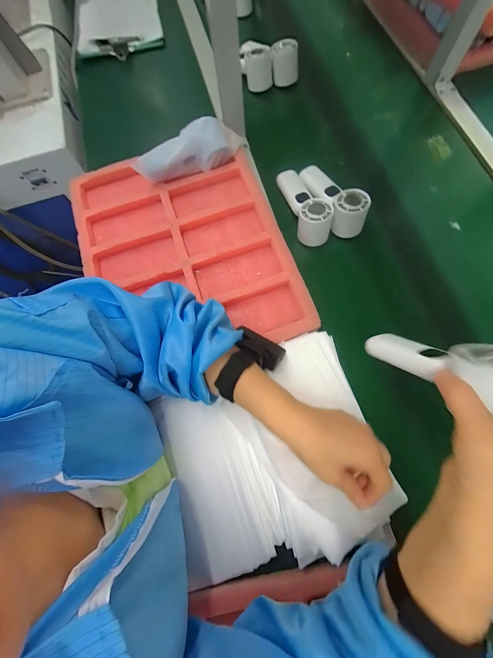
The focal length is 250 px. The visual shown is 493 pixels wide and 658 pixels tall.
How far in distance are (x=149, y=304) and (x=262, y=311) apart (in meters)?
0.183

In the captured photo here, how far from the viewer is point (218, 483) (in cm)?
35.6

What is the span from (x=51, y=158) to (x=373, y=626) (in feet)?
2.722

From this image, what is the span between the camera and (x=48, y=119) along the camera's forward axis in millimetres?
549

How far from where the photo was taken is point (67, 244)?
28.18 inches

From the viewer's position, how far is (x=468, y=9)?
428 millimetres

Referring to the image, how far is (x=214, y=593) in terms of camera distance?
0.301 m

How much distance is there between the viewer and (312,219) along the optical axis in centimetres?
40.1

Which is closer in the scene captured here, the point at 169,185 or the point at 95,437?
the point at 95,437

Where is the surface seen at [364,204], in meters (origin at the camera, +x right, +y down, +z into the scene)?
(0.187, -0.197, 0.404)

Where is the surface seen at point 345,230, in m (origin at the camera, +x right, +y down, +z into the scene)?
(0.170, -0.168, 0.435)

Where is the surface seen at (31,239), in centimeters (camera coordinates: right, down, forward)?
(-55.7, -23.3, 65.9)

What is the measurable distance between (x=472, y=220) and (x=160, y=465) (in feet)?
2.918

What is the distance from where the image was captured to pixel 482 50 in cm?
51.8

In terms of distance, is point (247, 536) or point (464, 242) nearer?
point (247, 536)

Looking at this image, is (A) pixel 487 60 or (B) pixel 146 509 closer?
(B) pixel 146 509

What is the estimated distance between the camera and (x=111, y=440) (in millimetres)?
241

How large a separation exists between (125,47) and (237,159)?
407 millimetres

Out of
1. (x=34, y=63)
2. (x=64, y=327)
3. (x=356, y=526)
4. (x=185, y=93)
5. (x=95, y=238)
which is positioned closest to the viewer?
(x=64, y=327)

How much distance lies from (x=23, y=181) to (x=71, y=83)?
0.260 meters

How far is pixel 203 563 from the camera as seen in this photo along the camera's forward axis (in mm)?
326

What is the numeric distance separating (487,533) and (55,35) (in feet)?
3.606

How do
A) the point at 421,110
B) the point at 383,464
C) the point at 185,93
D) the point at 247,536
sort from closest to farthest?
the point at 383,464
the point at 247,536
the point at 421,110
the point at 185,93
